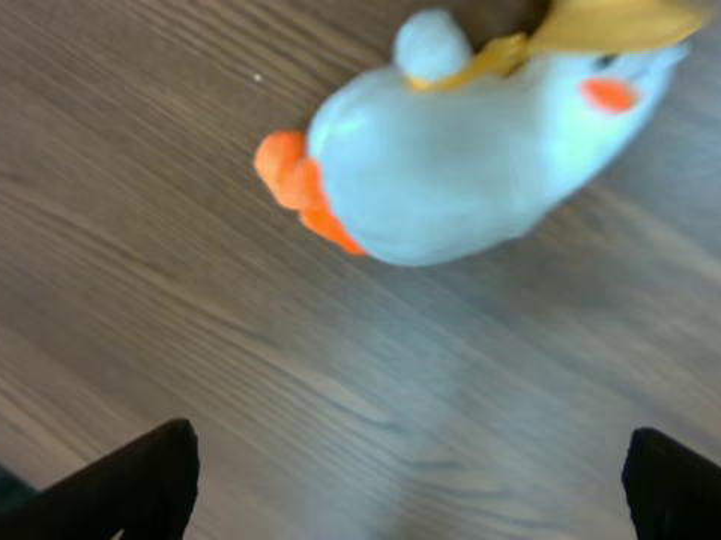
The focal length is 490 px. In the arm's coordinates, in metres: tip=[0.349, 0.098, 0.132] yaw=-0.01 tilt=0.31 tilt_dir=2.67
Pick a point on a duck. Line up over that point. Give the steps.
Duck: at (454, 143)
Going straight down, the gripper lands at: (497, 253)
Gap right in the image ~ -0.008 m
Gap up in the image ~ 0.053 m
Image right, in the arm's axes = (cos(yaw), sin(yaw)) = (cos(-0.01), sin(-0.01)) = (1.000, -0.010)
Image up, in the arm's axes = (-sin(yaw), cos(yaw)) = (0.010, 1.000)
Move = gap right * image right + gap up * image up = -0.008 * (1.000, -0.010) + 0.053 * (0.010, 1.000) = (-0.007, 0.053) m
New position = tip + move = (0.349, 0.098) + (-0.007, 0.053) = (0.342, 0.151) m
Length of the move = sqrt((-0.007)**2 + 0.053**2) = 0.053 m
Lined up already (within 0.02 m)? 0.053 >= 0.02, so no
